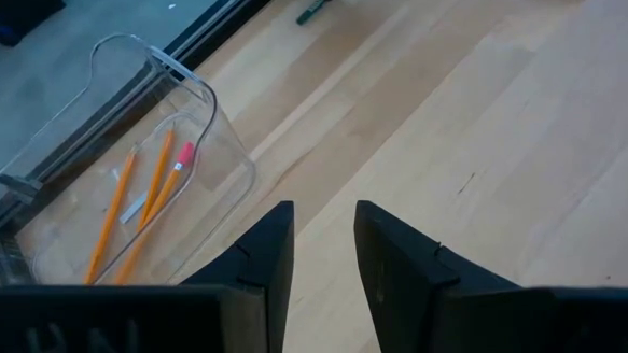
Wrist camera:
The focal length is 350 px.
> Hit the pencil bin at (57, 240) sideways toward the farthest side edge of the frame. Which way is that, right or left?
right
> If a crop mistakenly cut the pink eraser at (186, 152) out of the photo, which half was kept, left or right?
right
